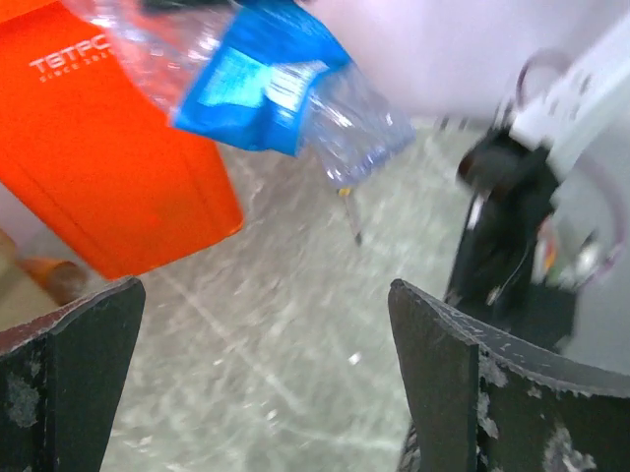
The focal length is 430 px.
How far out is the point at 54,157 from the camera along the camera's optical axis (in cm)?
44.5

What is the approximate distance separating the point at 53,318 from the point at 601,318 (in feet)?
1.632

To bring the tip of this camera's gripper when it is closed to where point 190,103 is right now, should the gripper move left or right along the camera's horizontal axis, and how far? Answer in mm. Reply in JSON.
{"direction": "left", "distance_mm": 38}

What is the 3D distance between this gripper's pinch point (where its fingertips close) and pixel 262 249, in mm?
458

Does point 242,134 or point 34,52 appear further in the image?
point 34,52

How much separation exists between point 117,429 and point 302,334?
235 millimetres

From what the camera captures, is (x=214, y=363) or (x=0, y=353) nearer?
(x=0, y=353)

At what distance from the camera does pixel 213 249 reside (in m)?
0.622

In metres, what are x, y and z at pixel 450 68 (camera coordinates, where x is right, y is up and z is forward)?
(0.213, 0.267, 0.692)

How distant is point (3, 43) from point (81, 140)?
113 millimetres

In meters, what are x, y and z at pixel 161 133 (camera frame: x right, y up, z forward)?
(-0.176, 0.118, 0.474)

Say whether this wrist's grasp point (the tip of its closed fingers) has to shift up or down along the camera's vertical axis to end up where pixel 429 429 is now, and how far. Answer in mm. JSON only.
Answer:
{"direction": "down", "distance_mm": 32}

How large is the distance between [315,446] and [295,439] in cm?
2.1

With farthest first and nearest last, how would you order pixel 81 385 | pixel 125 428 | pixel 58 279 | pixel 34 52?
pixel 58 279, pixel 125 428, pixel 34 52, pixel 81 385

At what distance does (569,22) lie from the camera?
58.9 cm

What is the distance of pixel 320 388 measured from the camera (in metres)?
0.451

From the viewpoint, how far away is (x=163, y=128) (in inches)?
18.59

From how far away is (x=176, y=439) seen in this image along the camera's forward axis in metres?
0.441

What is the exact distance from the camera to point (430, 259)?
1.760 feet

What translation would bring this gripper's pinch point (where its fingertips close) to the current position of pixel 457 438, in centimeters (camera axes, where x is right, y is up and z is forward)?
(4.9, -2.6, -5.3)

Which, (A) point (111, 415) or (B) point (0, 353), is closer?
(B) point (0, 353)

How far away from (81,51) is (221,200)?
25.1cm

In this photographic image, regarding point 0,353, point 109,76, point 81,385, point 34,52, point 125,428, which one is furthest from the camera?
point 125,428

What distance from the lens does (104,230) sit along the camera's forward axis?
1.753ft

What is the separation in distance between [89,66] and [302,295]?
34.5 centimetres

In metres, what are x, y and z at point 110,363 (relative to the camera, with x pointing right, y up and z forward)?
(-0.059, -0.037, 0.118)

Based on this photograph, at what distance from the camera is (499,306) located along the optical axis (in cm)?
46.3
